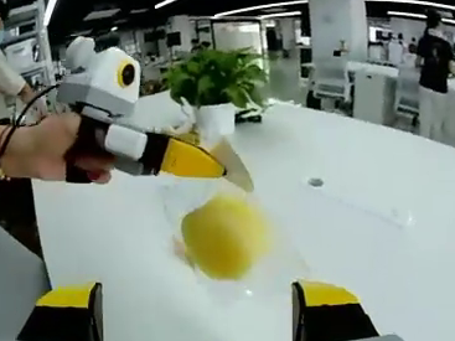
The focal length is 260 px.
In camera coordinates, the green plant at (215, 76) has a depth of 82.0cm.
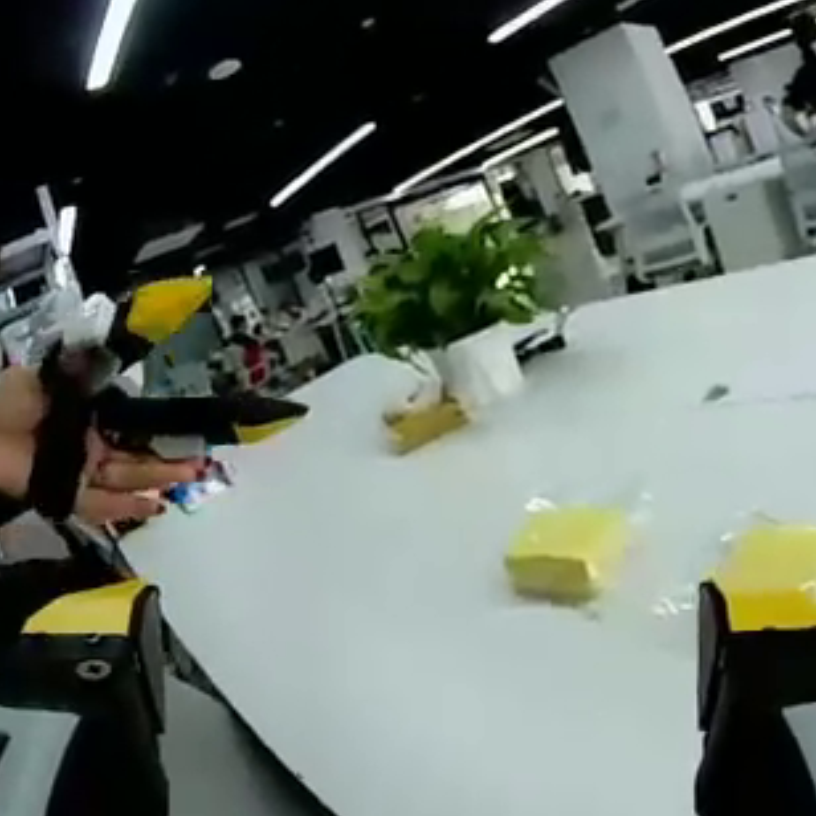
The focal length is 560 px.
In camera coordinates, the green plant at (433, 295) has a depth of 86.9cm.
